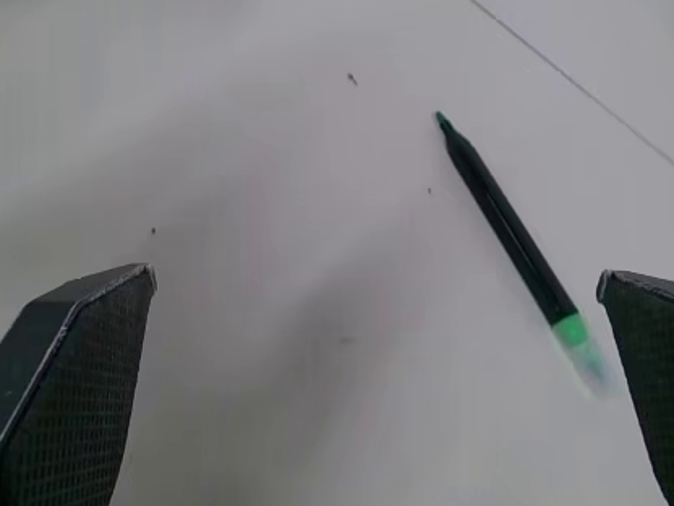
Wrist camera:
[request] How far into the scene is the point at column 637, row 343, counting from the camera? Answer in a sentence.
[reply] The point at column 637, row 343 lies at roughly 96mm from the camera.
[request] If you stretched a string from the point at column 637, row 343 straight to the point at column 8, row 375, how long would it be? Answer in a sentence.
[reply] The Euclidean distance from the point at column 637, row 343 to the point at column 8, row 375 measures 83mm.
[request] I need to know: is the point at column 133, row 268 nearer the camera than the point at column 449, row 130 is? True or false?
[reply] true
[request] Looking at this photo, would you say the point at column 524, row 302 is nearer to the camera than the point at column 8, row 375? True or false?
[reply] false
